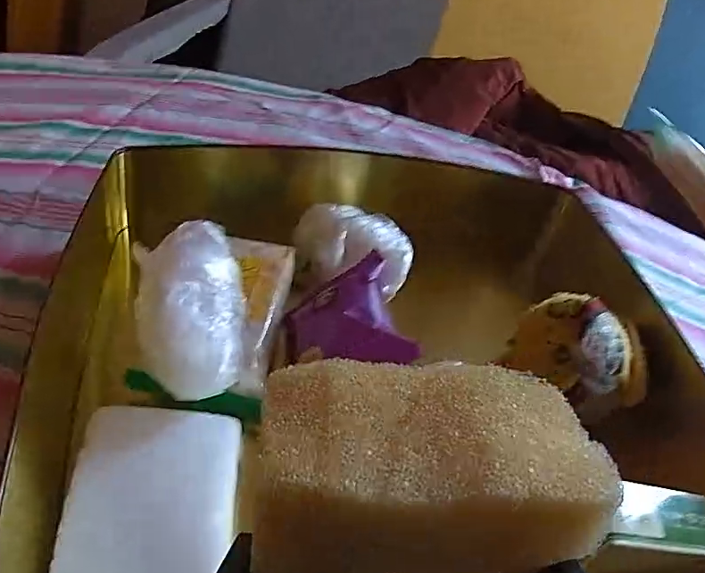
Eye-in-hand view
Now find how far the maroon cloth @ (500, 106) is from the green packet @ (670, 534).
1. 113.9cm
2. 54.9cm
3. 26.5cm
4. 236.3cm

2

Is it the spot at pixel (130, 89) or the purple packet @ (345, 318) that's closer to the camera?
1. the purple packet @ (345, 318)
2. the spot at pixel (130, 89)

1

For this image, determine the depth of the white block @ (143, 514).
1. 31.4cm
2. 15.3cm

2

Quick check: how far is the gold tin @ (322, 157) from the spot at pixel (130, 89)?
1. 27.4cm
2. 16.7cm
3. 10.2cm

1

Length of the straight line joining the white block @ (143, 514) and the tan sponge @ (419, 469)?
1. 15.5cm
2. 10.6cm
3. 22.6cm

2

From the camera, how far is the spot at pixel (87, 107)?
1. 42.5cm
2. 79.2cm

1

